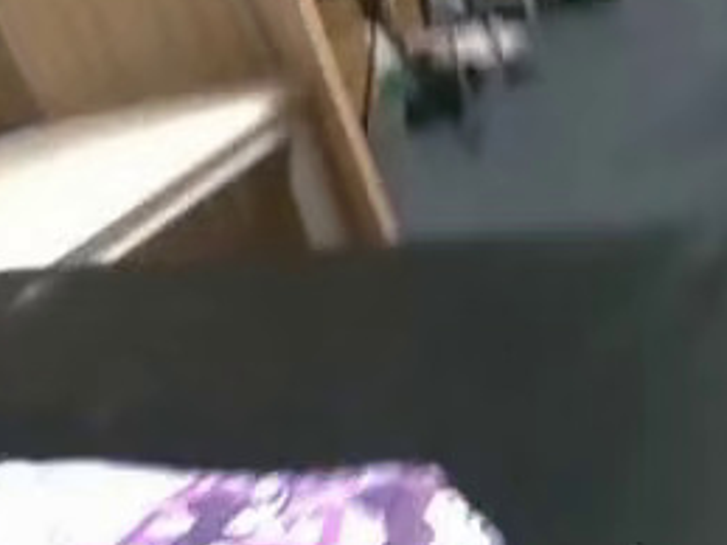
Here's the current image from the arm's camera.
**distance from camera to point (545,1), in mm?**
3790 millimetres

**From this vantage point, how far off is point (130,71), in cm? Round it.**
171 centimetres

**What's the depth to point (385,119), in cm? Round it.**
337 centimetres

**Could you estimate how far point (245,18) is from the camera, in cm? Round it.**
159 centimetres

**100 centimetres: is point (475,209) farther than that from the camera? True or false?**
true

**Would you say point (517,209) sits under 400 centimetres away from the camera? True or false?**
true

